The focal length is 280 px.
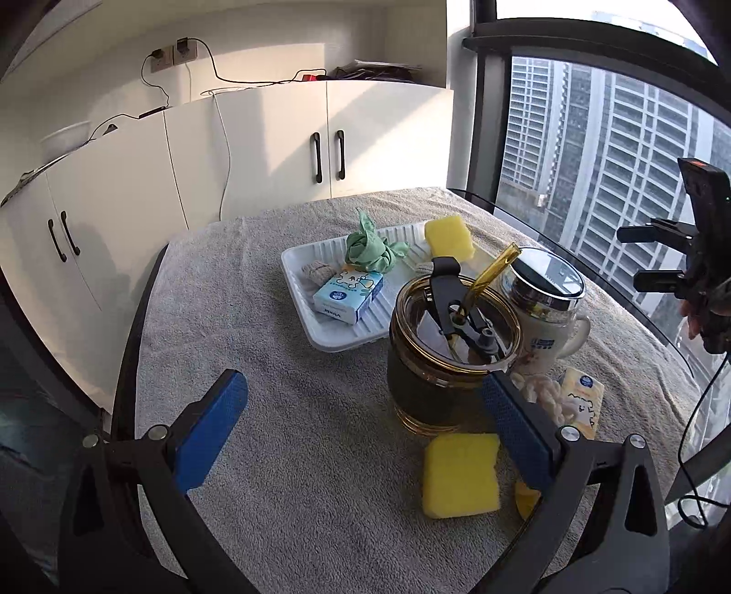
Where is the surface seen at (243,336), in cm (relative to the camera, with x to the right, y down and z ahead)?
(-13.1, 5.0, 28.9)

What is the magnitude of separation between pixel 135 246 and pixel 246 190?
33.2 centimetres

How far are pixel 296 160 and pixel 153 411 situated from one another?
600 millimetres

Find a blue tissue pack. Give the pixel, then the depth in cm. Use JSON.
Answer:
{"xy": [350, 297], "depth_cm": 30.5}

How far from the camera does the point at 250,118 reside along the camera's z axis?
50.8 cm

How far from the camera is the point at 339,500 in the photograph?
0.164 metres

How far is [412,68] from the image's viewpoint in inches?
26.25

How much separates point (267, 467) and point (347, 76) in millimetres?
898

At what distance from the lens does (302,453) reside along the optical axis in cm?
19.5

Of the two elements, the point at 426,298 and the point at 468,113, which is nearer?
the point at 426,298

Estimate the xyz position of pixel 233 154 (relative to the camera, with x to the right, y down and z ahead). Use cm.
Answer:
(-29.5, -31.3, 54.1)

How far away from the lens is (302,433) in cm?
20.8

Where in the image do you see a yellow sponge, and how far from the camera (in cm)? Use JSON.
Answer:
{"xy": [450, 236], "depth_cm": 36.2}

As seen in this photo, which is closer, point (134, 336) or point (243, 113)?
point (134, 336)

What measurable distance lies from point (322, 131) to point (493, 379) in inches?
26.29

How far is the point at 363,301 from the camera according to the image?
0.997 ft

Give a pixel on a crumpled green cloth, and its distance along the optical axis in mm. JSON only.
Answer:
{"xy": [373, 249], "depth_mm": 310}

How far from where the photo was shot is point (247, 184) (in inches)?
23.54

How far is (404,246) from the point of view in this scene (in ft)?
1.196

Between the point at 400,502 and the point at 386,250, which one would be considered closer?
the point at 400,502

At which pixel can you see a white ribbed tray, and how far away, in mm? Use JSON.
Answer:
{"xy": [320, 336], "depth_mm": 271}
